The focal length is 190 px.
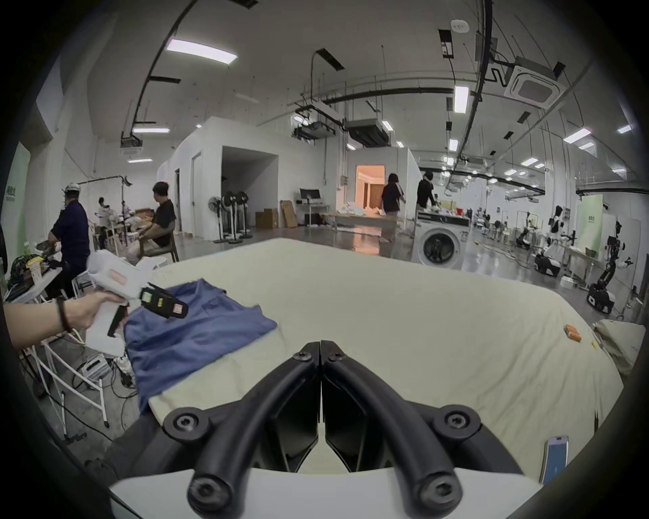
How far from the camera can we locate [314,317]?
20.40 inches

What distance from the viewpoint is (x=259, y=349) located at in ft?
1.253

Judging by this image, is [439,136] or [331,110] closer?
[331,110]

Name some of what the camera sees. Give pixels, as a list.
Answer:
- phone (555,456)

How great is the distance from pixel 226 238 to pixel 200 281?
4.358m

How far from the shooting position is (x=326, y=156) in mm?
6632

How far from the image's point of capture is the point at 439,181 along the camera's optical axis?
7122mm

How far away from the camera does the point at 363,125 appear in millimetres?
4912

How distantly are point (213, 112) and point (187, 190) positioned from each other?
150.60 inches

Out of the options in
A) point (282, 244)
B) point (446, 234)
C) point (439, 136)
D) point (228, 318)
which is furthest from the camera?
point (439, 136)

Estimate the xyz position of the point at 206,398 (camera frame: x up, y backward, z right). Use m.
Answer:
(-0.243, -0.237, -0.208)

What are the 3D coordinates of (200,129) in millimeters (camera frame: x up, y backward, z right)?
(3505, -3647, -3322)

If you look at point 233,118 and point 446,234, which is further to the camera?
point 233,118

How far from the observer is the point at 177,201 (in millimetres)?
5362

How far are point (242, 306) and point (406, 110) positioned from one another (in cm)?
924.1

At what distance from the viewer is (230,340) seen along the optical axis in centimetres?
39.2

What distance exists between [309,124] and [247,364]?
7022mm

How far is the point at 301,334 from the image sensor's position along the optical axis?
0.441m
